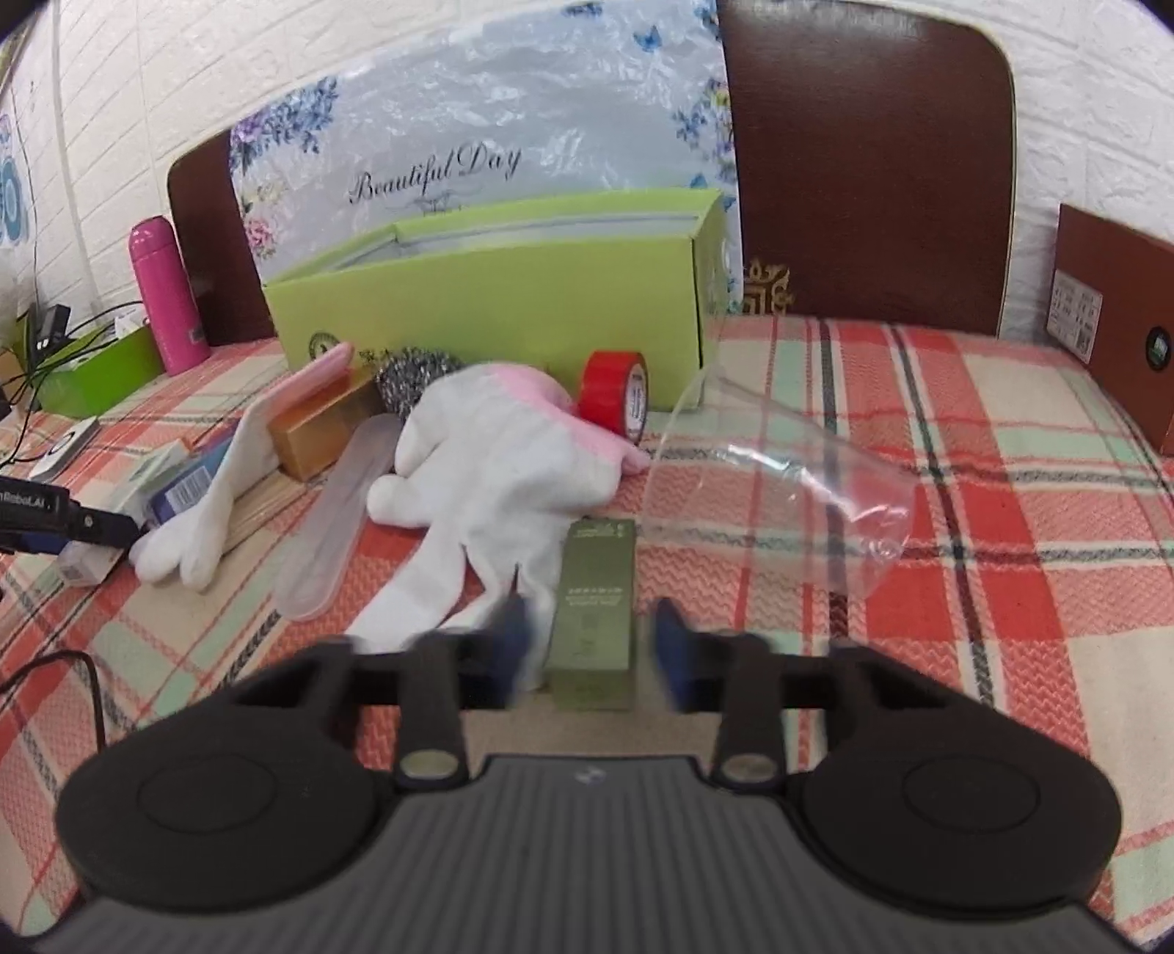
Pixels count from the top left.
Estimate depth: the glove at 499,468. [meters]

roughly 0.192 meters

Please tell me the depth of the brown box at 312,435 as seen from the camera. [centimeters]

roughly 25.9 centimeters

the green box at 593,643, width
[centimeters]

roughly 2.2 centimeters

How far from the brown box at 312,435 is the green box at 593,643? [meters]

roughly 0.197 meters

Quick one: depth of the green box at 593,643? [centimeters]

roughly 14.5 centimeters

